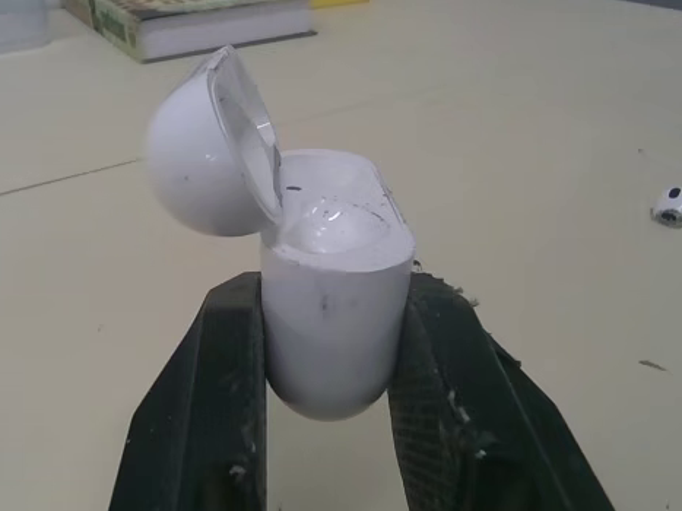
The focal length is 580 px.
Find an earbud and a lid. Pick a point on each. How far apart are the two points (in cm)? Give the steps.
Earbud: pixel (676, 206), depth ≈ 24.2 cm
Lid: pixel (212, 151), depth ≈ 6.8 cm
Gap across the image ≈ 17.8 cm
Depth gap = 24.2 − 6.8 = 17.4 cm
Straight-line distance = √(gap across the image² + depth gap²) = √(17.8² + 17.4²) = 24.9 cm
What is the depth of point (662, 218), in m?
0.246
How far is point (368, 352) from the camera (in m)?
0.077
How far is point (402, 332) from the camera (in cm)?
8.1
